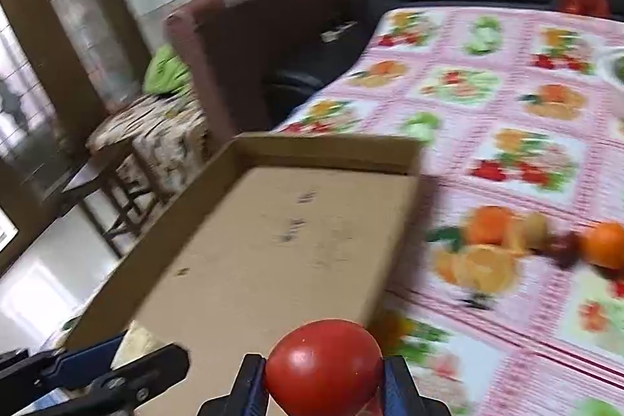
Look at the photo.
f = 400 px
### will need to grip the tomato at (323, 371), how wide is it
Roughly 1.3 inches.

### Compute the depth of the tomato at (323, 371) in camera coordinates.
The tomato at (323, 371) sits about 4.1 inches away.

